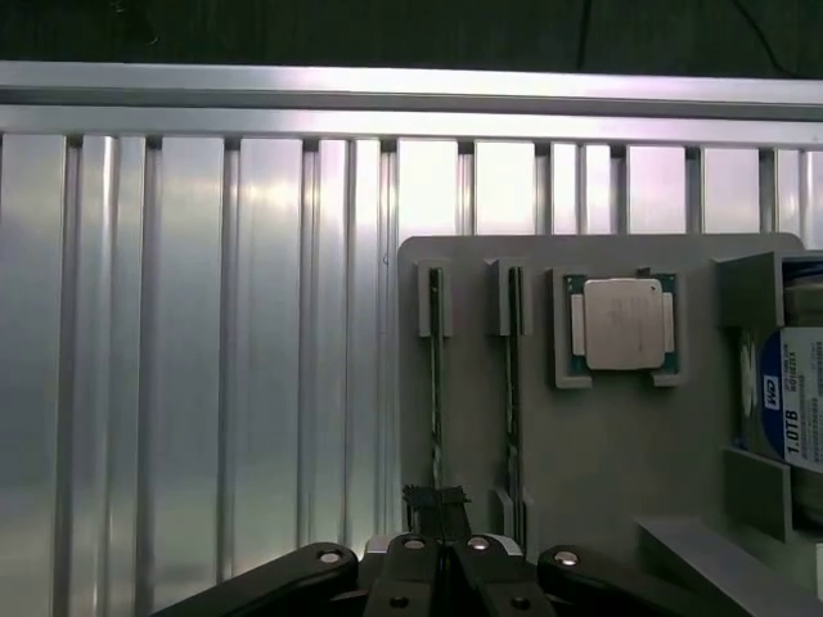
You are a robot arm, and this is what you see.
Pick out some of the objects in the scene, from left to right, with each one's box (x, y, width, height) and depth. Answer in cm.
- gray plastic tray: [399, 234, 403, 325]; 24.9 cm
- silver CPU processor: [571, 278, 103, 92]; 23.7 cm

